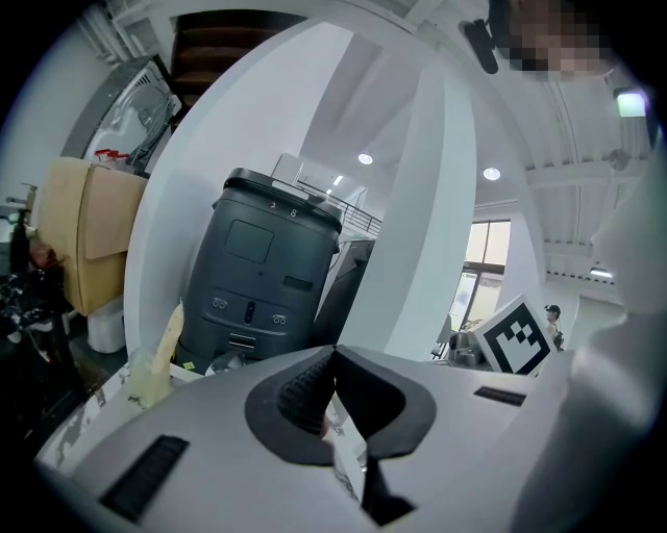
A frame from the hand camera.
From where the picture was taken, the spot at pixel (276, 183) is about 0.460m away.
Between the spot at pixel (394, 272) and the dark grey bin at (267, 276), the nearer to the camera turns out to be the spot at pixel (394, 272).
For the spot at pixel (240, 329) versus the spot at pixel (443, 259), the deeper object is the spot at pixel (240, 329).
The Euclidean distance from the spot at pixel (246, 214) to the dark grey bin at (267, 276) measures 0.233m.
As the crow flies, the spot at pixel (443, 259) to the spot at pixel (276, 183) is 0.550m.
